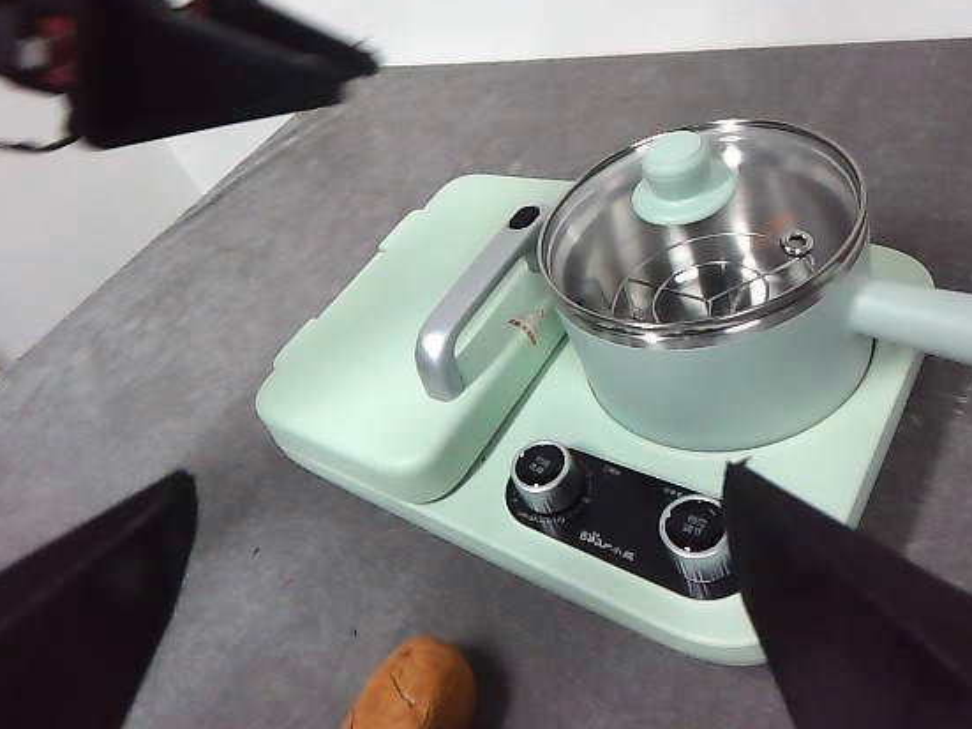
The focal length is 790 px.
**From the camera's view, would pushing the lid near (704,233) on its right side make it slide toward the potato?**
yes

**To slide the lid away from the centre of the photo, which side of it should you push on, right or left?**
left

